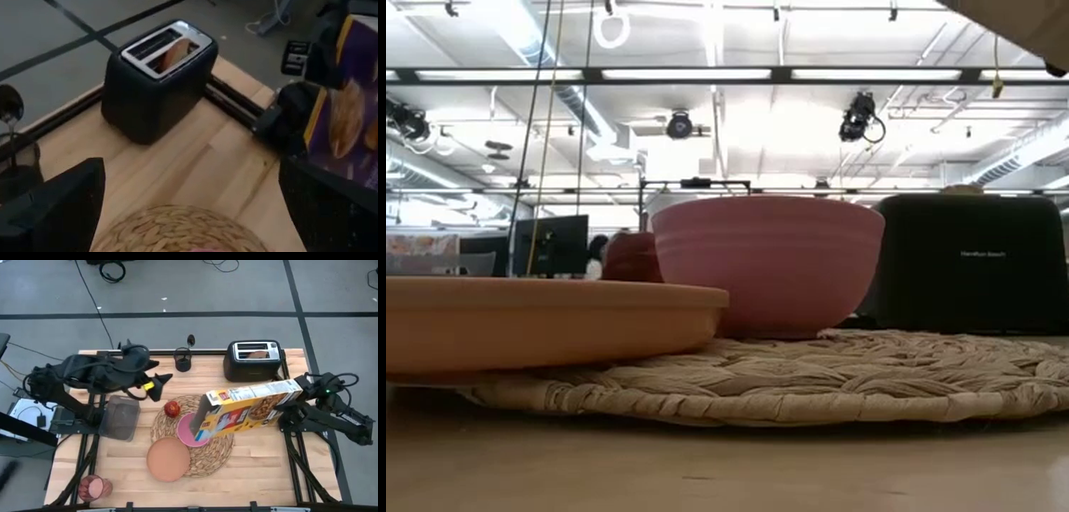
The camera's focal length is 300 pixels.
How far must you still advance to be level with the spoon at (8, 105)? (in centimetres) 33.1 centimeters
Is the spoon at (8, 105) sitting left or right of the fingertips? Left
